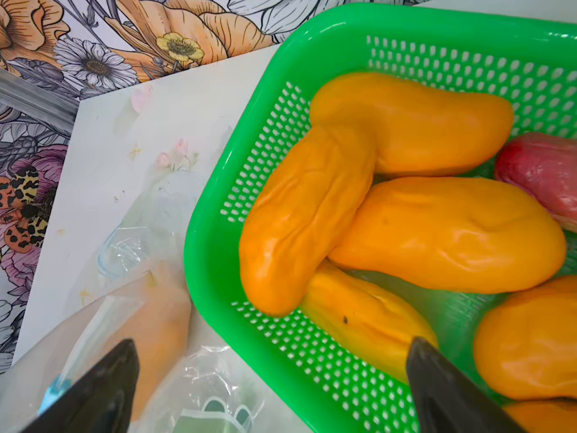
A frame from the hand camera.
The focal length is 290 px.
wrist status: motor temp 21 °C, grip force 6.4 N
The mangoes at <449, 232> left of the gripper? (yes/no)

No.

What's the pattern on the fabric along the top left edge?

It has large flowers drawn with black outlines, some of them filled in orange.

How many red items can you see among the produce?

Just one.

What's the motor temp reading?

21 °C

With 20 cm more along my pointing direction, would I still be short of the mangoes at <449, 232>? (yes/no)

No.

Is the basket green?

Yes, bright green.

